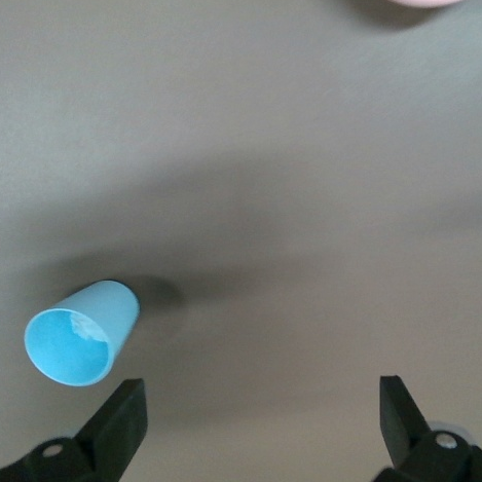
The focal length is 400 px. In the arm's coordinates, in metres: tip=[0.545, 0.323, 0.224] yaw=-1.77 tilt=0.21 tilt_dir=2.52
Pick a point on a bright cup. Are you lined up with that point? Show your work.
Bright cup: pixel (75, 338)
Where the gripper would land: (298, 228)
Offset right in the picture: about -0.206 m
Offset up in the picture: about -0.094 m
Picture right, in the arm's axes = (cos(yaw), sin(yaw)) = (cos(-1.77), sin(-1.77)) = (-0.198, -0.980)
Picture up, in the arm's axes = (-sin(yaw), cos(yaw)) = (0.980, -0.198)
Move = offset right * picture right + offset up * picture up = -0.206 * (-0.198, -0.980) + (-0.094) * (0.980, -0.198) = (-0.051, 0.220) m
New position = tip + move = (0.545, 0.323) + (-0.051, 0.220) = (0.494, 0.543) m
Length of the move = sqrt((-0.051)^2 + 0.220^2) = 0.226 m
Lined up (within 0.02 m)? 0.226 >= 0.02, so no
